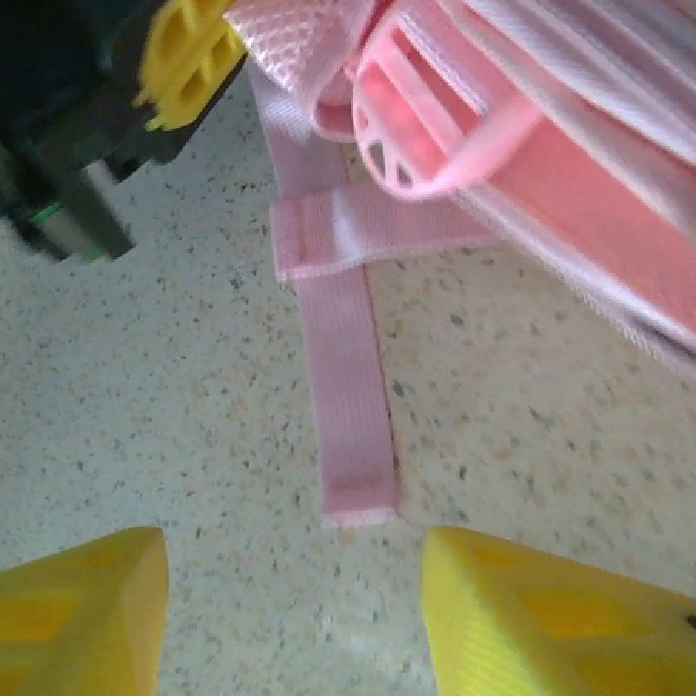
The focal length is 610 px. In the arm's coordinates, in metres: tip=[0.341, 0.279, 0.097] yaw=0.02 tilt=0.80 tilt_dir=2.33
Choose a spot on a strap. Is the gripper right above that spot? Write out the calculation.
Strap: pixel (342, 376)
Where the gripper would land: (474, 487)
Error right in the picture ~ -0.039 m
Error up in the picture ~ 0.031 m
Picture right, in the arm's axes = (cos(yaw), sin(yaw)) = (cos(0.02), sin(0.02)) = (1.000, 0.020)
Picture up, in the arm's axes = (-sin(yaw), cos(yaw)) = (-0.020, 1.000)
Move = error right * picture right + error up * picture up = -0.039 * (1.000, 0.020) + 0.031 * (-0.020, 1.000) = (-0.040, 0.030) m
Goal = tip + move = (0.341, 0.279) + (-0.040, 0.030) = (0.301, 0.309) m
Distance to move = sqrt((-0.040)**2 + 0.030**2) = 0.050 m
Lined up (within 0.02 m)? 0.050 >= 0.02, so no
